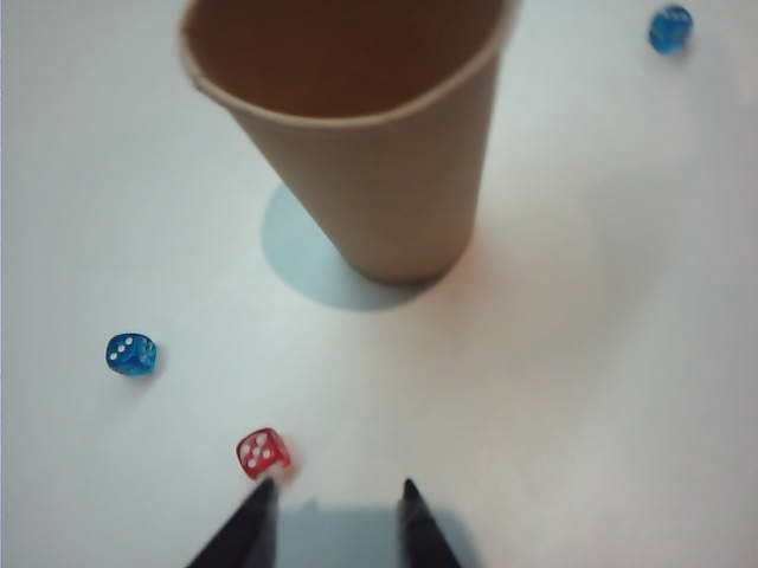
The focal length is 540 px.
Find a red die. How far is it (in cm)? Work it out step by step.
Location: (262, 449)
Opposite edges: (254, 432), (268, 468)
Apparent span = √((268 - 254)² + (468 - 432)²) = 39 px
Real span ≈ 1.1 cm
Distance from the camera = focal length · real span / apparent span = 540 · 1.1 / 39 = 15.2 cm
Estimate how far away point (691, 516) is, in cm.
14.7
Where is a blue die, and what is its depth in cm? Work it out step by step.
Location: (130, 352)
Opposite edges: (130, 334), (130, 374)
Apparent span = 374 - 334 = 40 px
Real span ≈ 1.4 cm
Distance from the camera = focal length · real span / apparent span = 540 · 1.4 / 40 = 18.9 cm
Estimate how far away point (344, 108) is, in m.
0.176
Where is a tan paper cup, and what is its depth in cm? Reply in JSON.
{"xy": [361, 97], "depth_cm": 17.6}
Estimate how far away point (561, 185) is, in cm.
19.8
